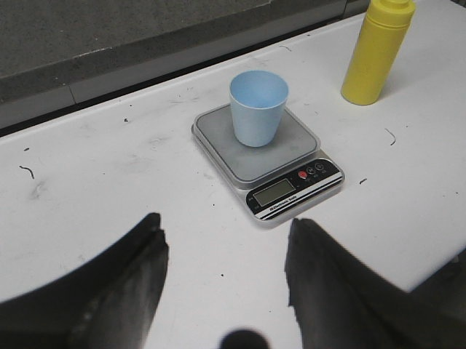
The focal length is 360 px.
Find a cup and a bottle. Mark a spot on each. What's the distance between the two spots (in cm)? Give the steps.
Cup: at (258, 91), depth: about 48.4 cm
Bottle: at (387, 19), depth: about 49.2 cm
Gap across the image: about 20.3 cm
Depth gap = 49.2 - 48.4 = 0.8 cm
Straight-line distance = sqrt(gap across the image^2 + depth gap^2) = sqrt(20.3^2 + 0.8^2) = 20.3 cm
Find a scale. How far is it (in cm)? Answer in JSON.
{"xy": [279, 178], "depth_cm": 47.8}
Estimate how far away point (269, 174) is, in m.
0.47
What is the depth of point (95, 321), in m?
0.07
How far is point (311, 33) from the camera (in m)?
0.76
